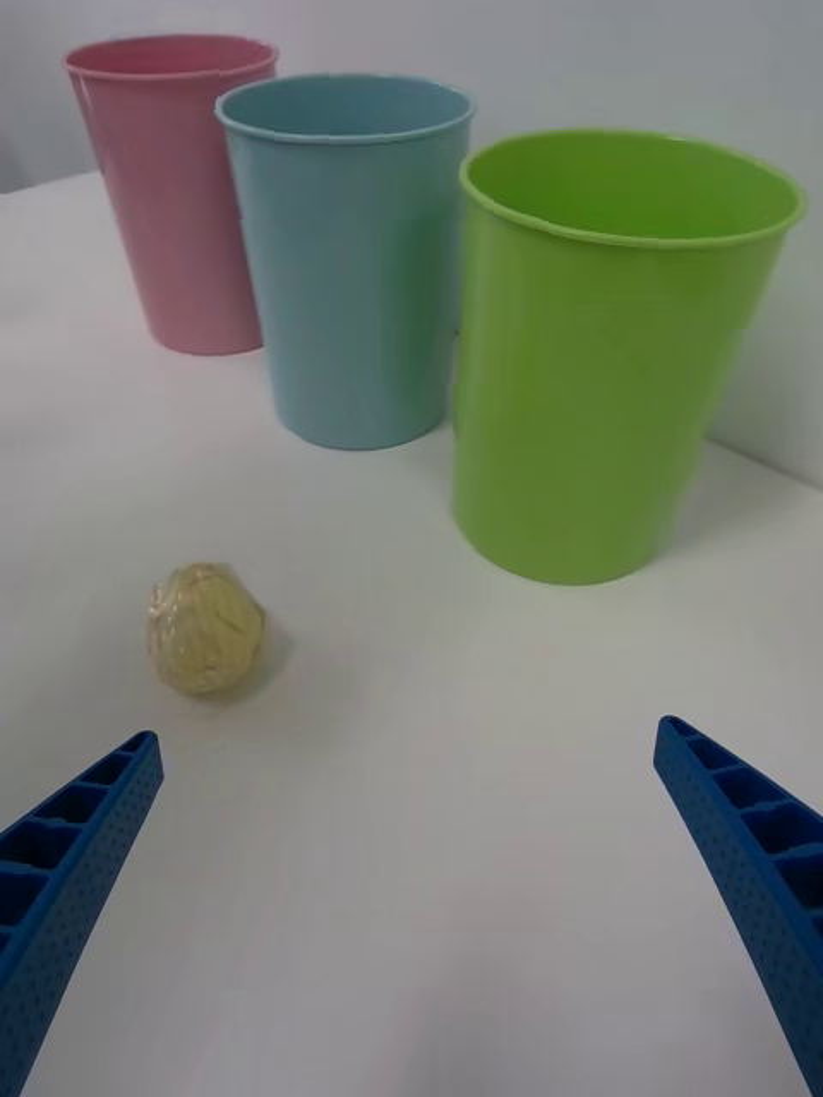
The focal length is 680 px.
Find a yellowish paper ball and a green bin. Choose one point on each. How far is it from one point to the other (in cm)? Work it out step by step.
Yellowish paper ball: at (198, 626), depth ≈ 34.5 cm
Green bin: at (600, 314), depth ≈ 30.2 cm
Offset in the image plane ≈ 24.2 cm
Depth offset = 34.5 - 30.2 = 4.3 cm
Total distance = √(offset in the image plane² + depth offset²) = √(24.2² + 4.3²) = 24.6 cm
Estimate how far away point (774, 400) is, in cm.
49.4
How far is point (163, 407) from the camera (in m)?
0.57
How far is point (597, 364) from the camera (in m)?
0.32
